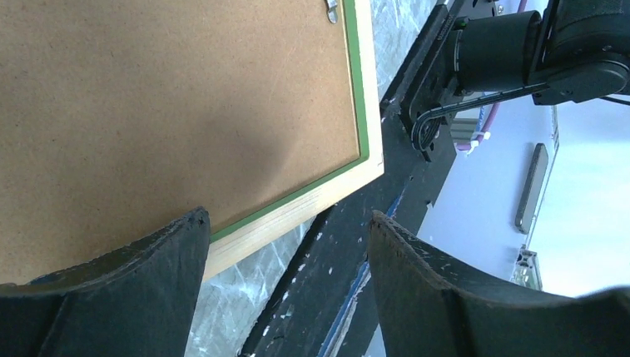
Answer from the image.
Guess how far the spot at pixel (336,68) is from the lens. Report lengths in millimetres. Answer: 205 mm.
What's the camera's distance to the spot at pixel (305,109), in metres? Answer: 0.190 m.
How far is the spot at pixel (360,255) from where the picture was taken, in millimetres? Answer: 268 mm.
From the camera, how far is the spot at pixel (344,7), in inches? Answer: 7.9 in.
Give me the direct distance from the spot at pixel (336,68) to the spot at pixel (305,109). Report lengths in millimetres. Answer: 35 mm.
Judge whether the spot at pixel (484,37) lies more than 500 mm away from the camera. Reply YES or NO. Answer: NO.
